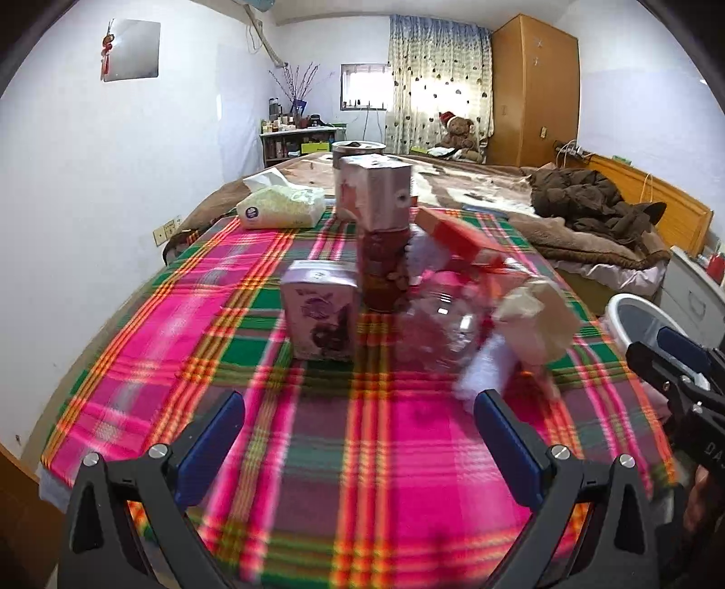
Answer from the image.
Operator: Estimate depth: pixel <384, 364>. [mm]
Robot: 211
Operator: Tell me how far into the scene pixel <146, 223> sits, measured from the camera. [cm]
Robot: 105.9
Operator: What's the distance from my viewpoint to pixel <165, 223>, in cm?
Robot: 120.4
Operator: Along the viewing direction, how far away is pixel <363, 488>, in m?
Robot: 0.134
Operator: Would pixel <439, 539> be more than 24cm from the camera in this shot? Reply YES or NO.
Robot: NO.
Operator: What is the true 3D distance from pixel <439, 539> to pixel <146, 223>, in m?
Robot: 1.575
